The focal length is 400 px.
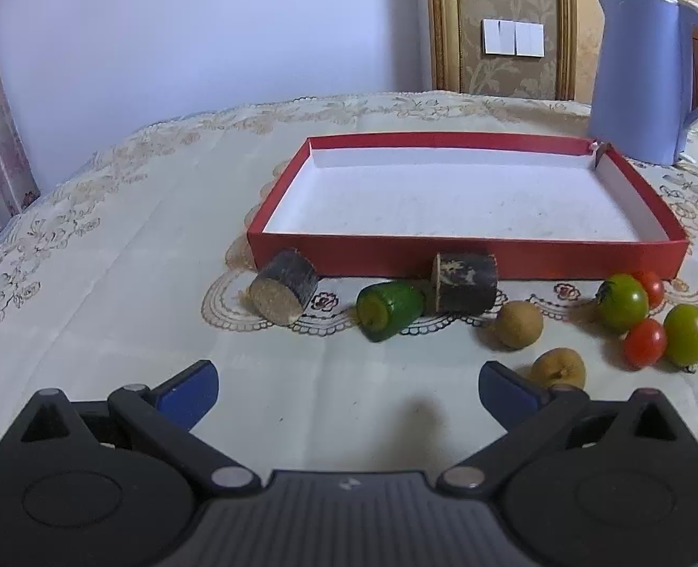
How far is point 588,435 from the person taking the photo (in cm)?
7.9

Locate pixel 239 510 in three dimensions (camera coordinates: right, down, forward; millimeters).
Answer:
(-17, 35, 53)

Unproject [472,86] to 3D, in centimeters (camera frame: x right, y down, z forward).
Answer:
(30.3, -48.0, 85.4)

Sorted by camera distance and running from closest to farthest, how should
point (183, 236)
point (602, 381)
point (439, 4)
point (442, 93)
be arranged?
point (602, 381)
point (183, 236)
point (442, 93)
point (439, 4)

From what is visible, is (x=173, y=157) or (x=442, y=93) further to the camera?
(x=442, y=93)

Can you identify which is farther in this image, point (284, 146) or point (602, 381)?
point (284, 146)

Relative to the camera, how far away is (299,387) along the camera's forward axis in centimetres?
19.5

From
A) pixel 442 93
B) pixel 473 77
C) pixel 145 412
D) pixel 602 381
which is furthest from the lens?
pixel 473 77

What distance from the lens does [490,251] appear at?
225 mm

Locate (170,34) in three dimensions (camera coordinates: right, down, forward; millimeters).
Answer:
(-452, -619, 777)

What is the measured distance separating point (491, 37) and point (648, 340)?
882 millimetres

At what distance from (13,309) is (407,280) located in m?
0.344

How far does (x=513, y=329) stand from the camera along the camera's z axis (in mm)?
191

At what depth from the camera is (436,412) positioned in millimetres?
176

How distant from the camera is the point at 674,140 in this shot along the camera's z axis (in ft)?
1.181

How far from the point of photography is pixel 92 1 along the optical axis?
670mm

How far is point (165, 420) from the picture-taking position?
3.06 inches

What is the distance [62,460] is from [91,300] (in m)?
0.259

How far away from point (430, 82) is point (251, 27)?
1.512 ft

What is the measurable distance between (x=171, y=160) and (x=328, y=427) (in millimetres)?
467

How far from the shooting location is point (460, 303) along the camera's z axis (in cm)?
21.2

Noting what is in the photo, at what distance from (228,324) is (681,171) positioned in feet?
1.819

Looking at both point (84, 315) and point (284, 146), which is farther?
point (284, 146)
